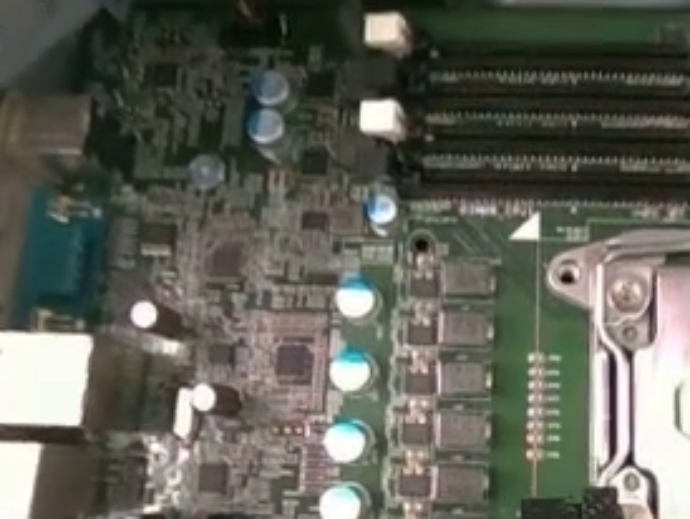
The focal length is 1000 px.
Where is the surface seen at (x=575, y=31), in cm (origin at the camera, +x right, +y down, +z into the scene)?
(5.3, -5.3, 22.4)

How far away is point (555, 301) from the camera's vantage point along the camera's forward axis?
213 mm

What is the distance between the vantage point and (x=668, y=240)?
0.684ft

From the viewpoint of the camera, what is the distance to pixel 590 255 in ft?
0.695

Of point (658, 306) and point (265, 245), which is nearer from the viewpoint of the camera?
point (658, 306)

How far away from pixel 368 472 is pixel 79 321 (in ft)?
0.230

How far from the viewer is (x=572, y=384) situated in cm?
20.8

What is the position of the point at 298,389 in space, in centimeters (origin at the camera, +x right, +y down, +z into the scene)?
(-0.9, 2.7, 21.9)

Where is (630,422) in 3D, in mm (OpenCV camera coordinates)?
(58, 33, 201)

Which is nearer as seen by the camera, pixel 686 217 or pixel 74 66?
pixel 686 217

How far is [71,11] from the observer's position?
0.613 ft

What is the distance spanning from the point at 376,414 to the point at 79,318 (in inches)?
2.65

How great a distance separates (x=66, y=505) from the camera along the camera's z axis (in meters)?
0.210

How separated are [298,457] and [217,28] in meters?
0.100

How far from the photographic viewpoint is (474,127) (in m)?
0.221

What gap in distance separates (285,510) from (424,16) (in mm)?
113

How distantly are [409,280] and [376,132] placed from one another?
33 millimetres

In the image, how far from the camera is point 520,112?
22.1cm

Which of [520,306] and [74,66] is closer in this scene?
[520,306]

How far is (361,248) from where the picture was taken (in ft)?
0.731

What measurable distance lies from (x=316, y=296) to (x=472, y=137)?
4.9 cm
